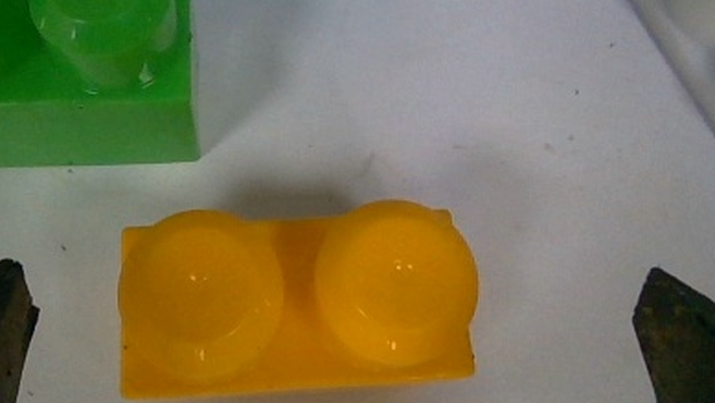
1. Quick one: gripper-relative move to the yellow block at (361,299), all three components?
Expressed in the hand's own frame, the displacement to the yellow block at (361,299) is 0.3 in right, 0.4 in down and 0.4 in forward.
